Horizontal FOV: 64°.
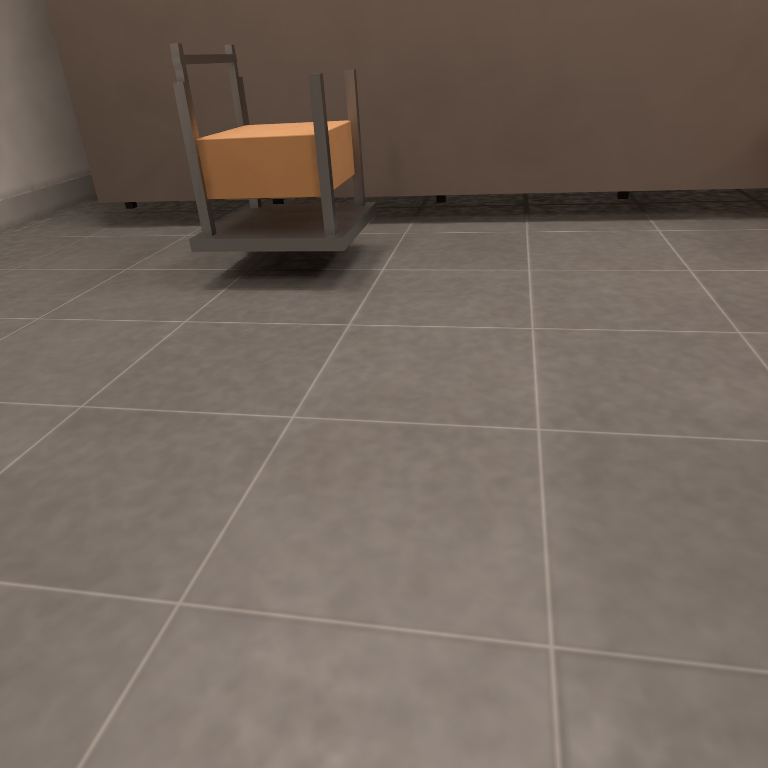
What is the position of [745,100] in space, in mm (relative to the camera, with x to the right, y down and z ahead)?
(1592, -1249, 2689)

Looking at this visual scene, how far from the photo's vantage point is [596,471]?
1266 millimetres

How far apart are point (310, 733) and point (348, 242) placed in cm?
184.1

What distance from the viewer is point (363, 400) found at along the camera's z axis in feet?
5.209

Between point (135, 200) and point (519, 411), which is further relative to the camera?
point (135, 200)

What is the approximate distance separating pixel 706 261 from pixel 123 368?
2187 millimetres

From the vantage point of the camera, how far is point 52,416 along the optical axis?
1609 mm

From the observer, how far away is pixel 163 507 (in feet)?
4.080

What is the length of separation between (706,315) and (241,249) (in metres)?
1.661

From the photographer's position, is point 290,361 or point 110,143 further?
point 110,143

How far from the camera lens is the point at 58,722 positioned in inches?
33.07

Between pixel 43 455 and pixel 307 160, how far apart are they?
53.28 inches

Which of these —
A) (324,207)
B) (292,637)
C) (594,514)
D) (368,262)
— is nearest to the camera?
(292,637)

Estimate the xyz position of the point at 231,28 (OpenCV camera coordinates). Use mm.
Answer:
(-734, -1712, 2940)

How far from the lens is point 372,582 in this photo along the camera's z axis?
1.032 m

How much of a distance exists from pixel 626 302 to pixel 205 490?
1.529 metres

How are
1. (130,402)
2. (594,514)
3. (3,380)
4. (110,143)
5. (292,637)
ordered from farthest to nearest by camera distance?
(110,143)
(3,380)
(130,402)
(594,514)
(292,637)

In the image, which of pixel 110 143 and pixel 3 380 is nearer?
pixel 3 380

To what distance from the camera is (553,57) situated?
2748 mm

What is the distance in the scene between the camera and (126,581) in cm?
106.7

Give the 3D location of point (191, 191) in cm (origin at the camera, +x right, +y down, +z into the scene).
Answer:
(-106.1, -106.1, 336.5)

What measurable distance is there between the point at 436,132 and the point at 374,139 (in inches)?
12.30

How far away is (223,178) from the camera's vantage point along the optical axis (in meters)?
2.304
